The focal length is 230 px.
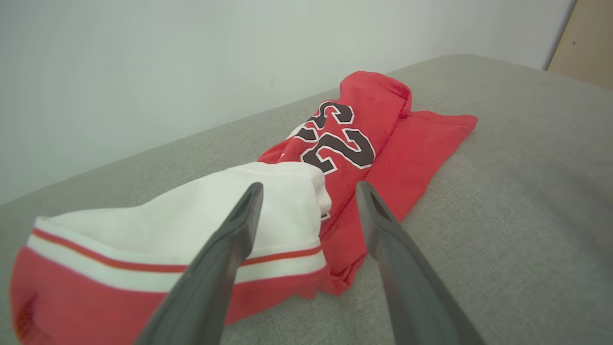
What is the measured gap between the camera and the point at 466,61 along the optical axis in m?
0.44

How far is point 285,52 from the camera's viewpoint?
0.53m

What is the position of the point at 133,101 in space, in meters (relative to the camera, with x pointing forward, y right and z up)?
(0.464, -0.355, 0.167)

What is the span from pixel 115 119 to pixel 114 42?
0.15 meters

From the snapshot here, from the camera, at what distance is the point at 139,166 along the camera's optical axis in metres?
0.29

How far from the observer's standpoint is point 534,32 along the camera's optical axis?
2.653 feet

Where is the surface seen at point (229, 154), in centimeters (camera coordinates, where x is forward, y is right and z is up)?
(28.2, -9.3, 3.5)

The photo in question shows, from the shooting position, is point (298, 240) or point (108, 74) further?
point (108, 74)

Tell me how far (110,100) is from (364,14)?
595 millimetres

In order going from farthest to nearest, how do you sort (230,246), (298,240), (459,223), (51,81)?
1. (51,81)
2. (459,223)
3. (298,240)
4. (230,246)

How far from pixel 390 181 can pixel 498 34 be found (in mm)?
932

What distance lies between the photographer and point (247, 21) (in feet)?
1.54

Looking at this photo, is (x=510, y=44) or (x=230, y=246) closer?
(x=230, y=246)

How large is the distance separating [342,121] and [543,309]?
0.21m

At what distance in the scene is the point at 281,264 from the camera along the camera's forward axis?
0.14 meters

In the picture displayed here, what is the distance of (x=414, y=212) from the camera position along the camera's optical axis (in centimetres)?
19.7

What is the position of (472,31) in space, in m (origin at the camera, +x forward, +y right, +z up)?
(0.700, 0.528, 0.478)

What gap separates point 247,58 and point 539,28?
110.3 cm

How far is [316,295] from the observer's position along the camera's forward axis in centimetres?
15.9

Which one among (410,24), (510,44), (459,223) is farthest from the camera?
(510,44)

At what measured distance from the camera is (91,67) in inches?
15.98

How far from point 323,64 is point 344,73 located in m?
0.07

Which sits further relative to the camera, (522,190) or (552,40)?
(552,40)
